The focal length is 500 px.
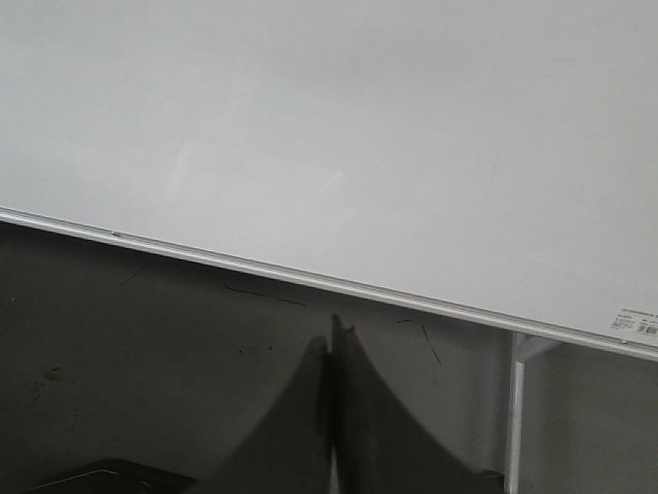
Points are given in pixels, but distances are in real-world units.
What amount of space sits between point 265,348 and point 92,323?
0.408m

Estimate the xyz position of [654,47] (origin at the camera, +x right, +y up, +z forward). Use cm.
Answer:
(22.5, 12.8, 34.8)

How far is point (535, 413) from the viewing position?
1105 mm

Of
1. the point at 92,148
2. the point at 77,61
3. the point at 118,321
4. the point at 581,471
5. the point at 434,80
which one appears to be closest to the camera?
the point at 434,80

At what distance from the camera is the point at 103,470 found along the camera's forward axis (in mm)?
964

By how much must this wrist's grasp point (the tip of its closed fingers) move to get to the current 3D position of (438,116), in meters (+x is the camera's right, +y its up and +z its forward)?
(0.086, 0.126, 0.285)

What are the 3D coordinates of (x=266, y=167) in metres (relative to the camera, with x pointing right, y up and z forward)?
(-0.053, 0.061, 0.455)

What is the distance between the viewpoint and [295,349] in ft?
3.822

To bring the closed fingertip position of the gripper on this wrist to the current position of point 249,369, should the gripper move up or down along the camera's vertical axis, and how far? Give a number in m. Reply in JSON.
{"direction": "down", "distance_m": 0.271}

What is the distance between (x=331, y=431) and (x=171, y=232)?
46.3 cm

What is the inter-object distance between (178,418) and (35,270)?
20.04 inches

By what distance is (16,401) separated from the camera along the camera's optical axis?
1102 millimetres

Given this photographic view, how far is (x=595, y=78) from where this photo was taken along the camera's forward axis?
36.6cm

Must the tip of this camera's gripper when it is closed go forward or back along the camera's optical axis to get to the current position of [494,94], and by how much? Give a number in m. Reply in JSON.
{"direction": "forward", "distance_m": 0.268}

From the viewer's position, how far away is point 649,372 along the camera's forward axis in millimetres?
1155

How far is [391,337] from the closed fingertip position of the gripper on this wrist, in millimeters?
1091

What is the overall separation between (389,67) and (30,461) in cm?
110.3

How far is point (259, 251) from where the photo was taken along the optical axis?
0.510 m

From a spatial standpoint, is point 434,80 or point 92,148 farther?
point 92,148

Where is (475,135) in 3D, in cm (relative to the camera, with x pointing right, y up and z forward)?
(11.9, 8.0, 40.5)

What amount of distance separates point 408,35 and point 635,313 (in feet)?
1.072

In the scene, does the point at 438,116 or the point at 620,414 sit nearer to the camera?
the point at 438,116

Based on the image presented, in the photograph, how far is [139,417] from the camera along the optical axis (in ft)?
3.598

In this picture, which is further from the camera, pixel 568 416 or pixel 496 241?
pixel 568 416

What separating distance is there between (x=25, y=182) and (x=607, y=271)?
0.560m

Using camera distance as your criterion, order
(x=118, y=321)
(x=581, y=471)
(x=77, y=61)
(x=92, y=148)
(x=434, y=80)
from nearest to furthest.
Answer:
(x=434, y=80), (x=77, y=61), (x=92, y=148), (x=581, y=471), (x=118, y=321)

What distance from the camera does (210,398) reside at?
1116 mm
